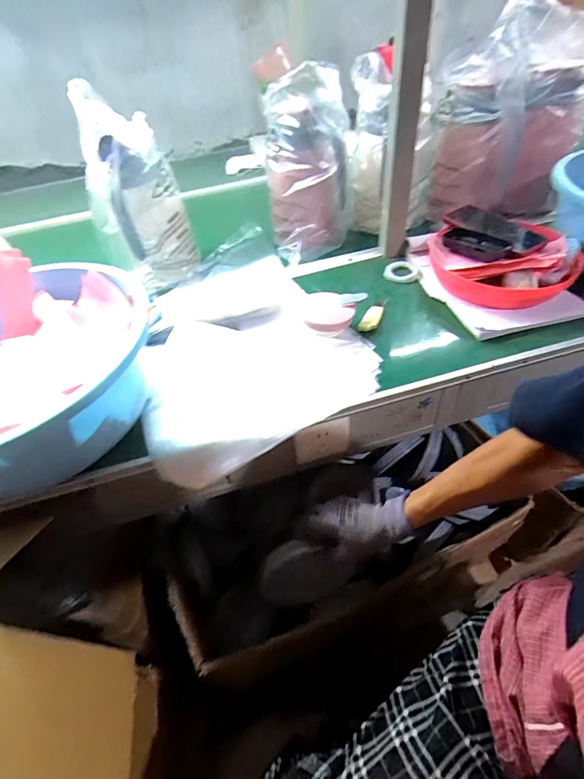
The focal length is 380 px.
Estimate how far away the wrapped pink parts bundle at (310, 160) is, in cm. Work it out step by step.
Opposite edges: (304, 62), (312, 260)
True span ≈ 36.6 cm
Span in pixels = √((312 − 304)² + (260 − 62)²) = 198 px
Distance = focal length × true span / span in pixels = 380 × 36.6 / 198 = 70.2 cm
